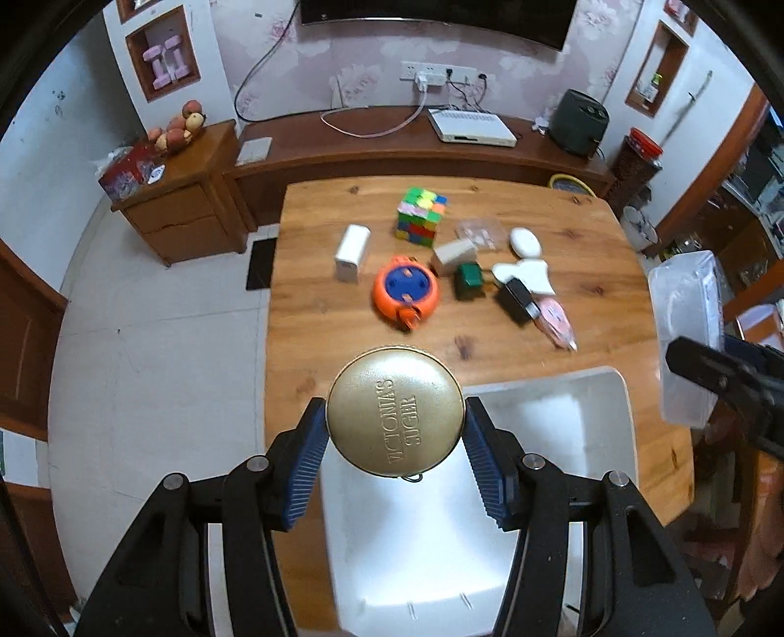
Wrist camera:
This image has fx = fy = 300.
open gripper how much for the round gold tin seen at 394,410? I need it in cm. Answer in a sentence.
To grasp the round gold tin seen at 394,410, the gripper must open about 5.0 cm.
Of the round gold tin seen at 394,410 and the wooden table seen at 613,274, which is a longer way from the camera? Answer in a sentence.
Between the round gold tin seen at 394,410 and the wooden table seen at 613,274, the greater distance from the camera belongs to the wooden table.
